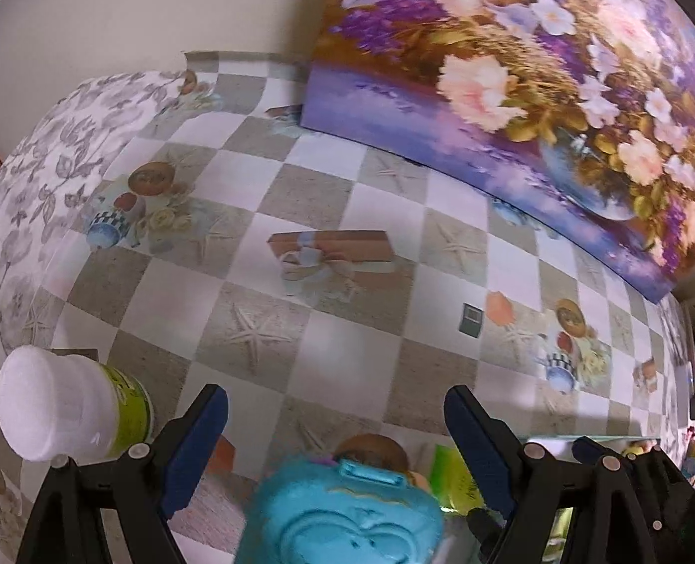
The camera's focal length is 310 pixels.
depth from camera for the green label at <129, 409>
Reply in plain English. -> Maybe 124 mm.
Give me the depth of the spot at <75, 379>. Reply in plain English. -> Looks like 90 mm.
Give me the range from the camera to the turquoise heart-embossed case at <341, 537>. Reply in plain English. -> 84 mm, roughly.
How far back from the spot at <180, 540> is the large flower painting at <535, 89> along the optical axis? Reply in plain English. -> Around 74 mm, I think.
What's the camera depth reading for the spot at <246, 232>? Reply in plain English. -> 226 mm.
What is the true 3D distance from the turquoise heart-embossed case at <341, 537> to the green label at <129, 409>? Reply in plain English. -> About 126 mm apart.
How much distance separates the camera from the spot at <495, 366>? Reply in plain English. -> Roughly 218 mm from the viewpoint.
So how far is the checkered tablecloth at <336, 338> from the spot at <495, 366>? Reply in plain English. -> approx 131 mm
